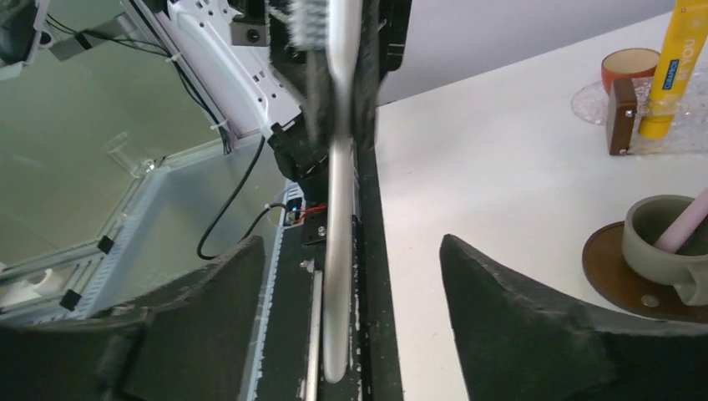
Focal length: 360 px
How much distance separates the camera from the point at (660, 292) (m)? No need to be exact.
=> 0.30
Distance from camera to the point at (424, 83) minus distance to the point at (197, 310): what is it (m)? No need to be exact.
=> 0.70
From the point at (501, 184), how far is the point at (260, 230) (m)? No need to be exact.
=> 0.37
What's the z-distance of the point at (391, 142) from the camera (m)? No need to be exact.
=> 0.64
The point at (260, 230) or the point at (501, 184), which one's closer?
=> point at (501, 184)
how far away is the point at (412, 375) from the camera in this shot
Answer in m. No need to be exact.
=> 0.35
What is the Euclidean distance between the point at (660, 292) and the point at (391, 142) (m)? No need to be exact.
=> 0.43
Any idea how far the point at (424, 83) is from the point at (412, 375) (m)? No need to be exact.
=> 0.62
